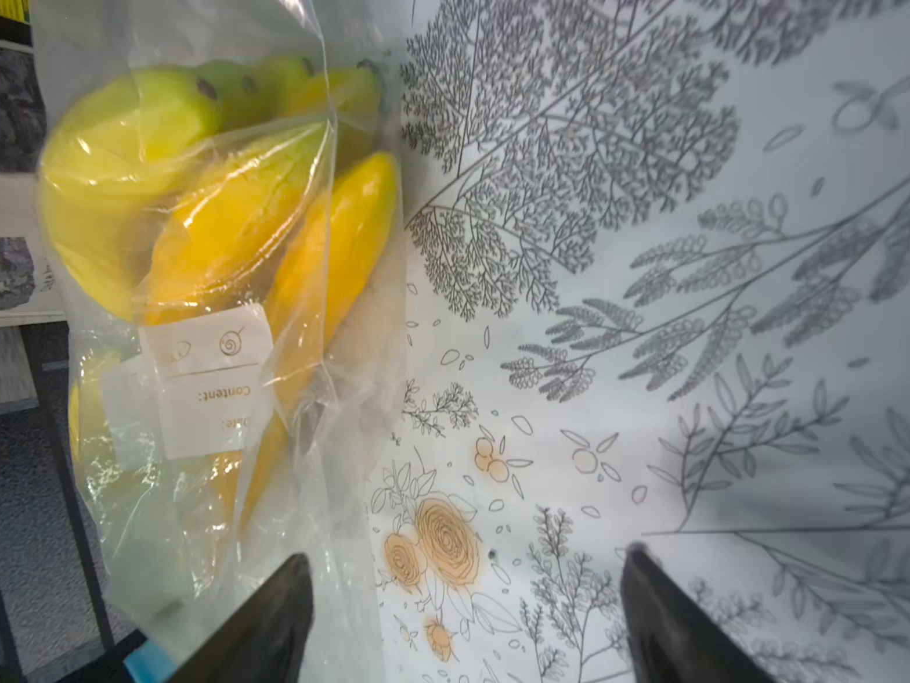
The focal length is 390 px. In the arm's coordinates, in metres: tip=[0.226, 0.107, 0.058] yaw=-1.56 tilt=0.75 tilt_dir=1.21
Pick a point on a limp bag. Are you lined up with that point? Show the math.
Limp bag: pixel (221, 184)
Going straight down, the gripper lands at: (560, 486)
Gap right in the picture ≈ -0.098 m
Gap up in the picture ≈ 0.092 m
Picture right, in the arm's axes = (cos(yaw), sin(yaw)) = (cos(-1.56), sin(-1.56)) = (0.011, -1.000)
Picture up, in the arm's axes = (-sin(yaw), cos(yaw)) = (1.000, 0.011)
Move = gap right × picture right + gap up × picture up = -0.098 × (0.011, -1.000) + 0.092 × (1.000, 0.011) = (0.091, 0.099) m
New position = tip + move = (0.226, 0.107) + (0.091, 0.099) = (0.317, 0.206) m
Length of the move = √(0.091² + 0.099²) = 0.134 m
Lined up (within 0.02 m)? 0.134 ≥ 0.02, so no
